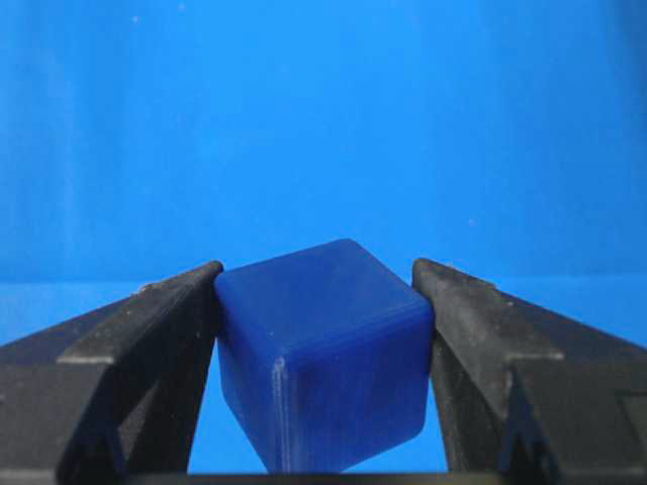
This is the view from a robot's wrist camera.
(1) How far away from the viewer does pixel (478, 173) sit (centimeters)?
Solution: I'd say 45.6 cm.
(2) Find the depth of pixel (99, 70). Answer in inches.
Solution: Its depth is about 16.7 in.
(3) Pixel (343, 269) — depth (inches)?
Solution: 5.9 in, roughly.
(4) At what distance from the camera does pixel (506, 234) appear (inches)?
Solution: I'd estimate 17.8 in.
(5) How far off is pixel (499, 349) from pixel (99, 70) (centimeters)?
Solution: Close to 39.3 cm.
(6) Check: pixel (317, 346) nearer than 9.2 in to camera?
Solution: Yes
